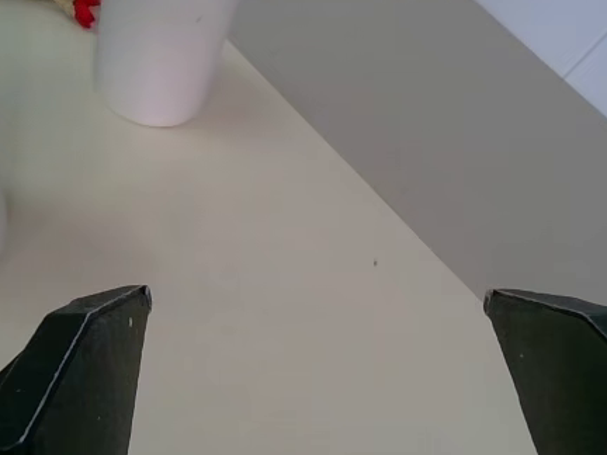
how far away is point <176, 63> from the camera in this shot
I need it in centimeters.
33.7cm.
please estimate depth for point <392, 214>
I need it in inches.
18.1in.
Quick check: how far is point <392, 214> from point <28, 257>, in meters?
0.280m.
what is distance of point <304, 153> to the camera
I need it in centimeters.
45.5cm.
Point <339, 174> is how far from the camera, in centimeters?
45.9cm.
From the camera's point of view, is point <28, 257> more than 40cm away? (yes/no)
No.
